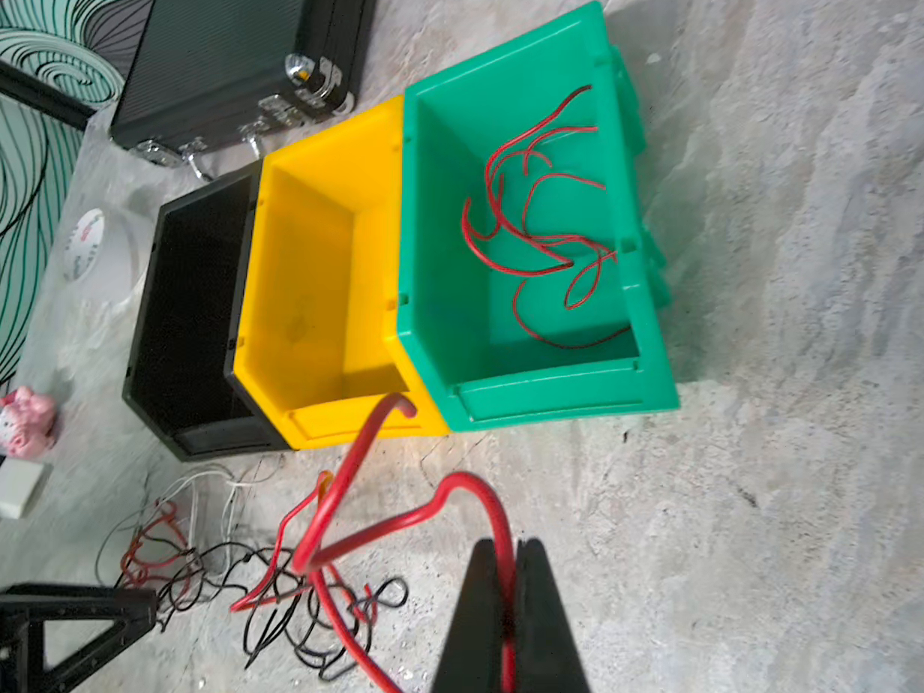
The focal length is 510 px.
- If the yellow bin at (318,348) were shoved to the left across the picture, would it head toward the middle or the edge?
= the edge
- Suppose the left side of the image were blacked out. Would the black case at (258,26) be hidden?
= yes
